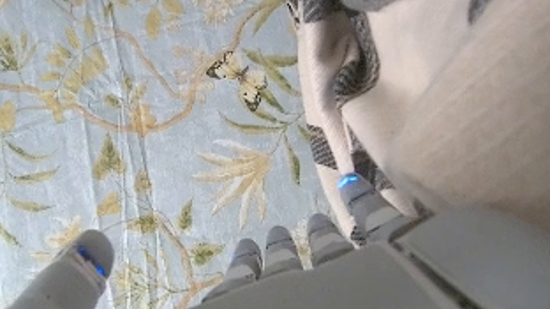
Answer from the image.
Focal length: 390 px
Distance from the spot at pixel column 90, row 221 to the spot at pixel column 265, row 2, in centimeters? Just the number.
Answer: 36.2
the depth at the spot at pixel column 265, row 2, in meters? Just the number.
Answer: 0.551
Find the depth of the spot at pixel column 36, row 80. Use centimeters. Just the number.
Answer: 52.0
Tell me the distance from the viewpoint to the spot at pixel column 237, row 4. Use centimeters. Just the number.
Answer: 54.9
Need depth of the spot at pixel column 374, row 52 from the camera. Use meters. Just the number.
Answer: 0.293
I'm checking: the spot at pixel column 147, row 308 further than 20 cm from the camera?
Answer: yes
